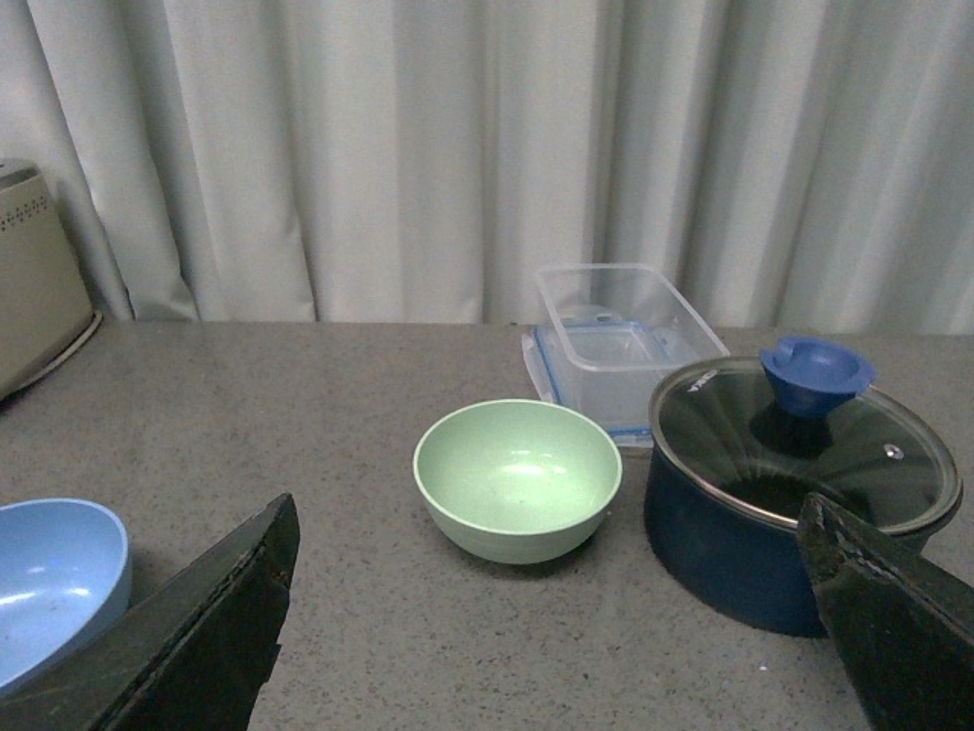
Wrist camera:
Prompt: I need the green bowl at (519, 478) at the blue bowl at (66, 564). Do I move it left or right in the picture?
Response: left

Prompt: Would moving the gripper ahead by 28 centimetres carry its fingertips past the blue bowl at (66, 564)?
Response: yep

